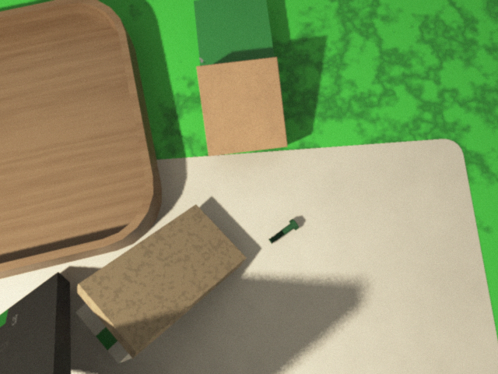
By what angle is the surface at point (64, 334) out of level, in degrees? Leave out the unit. 90
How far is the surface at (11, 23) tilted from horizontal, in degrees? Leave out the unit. 90
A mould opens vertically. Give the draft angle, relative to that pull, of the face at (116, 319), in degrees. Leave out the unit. 61
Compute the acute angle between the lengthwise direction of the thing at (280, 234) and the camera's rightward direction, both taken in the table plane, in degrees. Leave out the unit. 35
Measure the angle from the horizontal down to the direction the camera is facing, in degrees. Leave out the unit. 76
